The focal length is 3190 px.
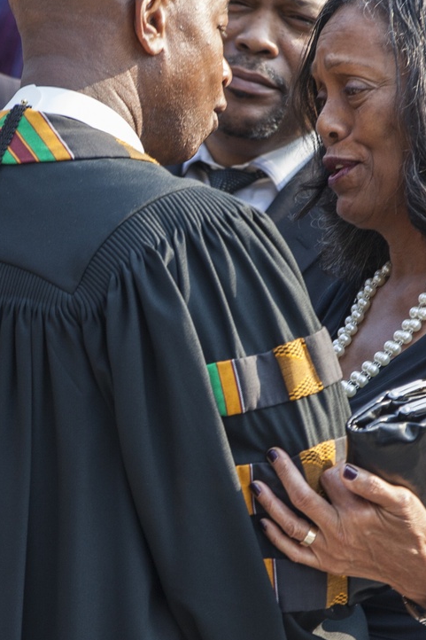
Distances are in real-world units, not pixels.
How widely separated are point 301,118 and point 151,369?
2.16 meters

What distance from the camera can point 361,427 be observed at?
4387 millimetres

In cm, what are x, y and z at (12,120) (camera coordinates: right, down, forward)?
(-29, -29, 461)

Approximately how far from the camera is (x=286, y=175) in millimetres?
7737

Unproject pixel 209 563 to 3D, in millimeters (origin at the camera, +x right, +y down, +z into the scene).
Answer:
(-5, 333, 4360)

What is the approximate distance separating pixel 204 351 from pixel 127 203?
0.75ft

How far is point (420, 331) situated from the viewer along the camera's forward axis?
5.48 meters

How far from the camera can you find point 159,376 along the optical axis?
4331mm

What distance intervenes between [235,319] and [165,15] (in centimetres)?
59

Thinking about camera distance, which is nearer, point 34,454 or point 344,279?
point 34,454

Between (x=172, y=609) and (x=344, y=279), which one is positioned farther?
(x=344, y=279)

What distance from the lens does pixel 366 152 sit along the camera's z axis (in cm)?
558

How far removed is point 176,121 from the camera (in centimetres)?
494

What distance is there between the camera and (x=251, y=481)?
447 cm

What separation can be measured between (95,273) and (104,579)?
42 cm

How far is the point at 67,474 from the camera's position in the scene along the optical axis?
171 inches

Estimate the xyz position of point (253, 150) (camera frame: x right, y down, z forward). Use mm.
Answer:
(101, -422, 7953)

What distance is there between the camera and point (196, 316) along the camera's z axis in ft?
14.4

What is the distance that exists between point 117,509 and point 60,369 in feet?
0.68

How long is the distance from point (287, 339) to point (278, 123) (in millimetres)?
3410

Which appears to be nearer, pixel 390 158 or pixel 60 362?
pixel 60 362
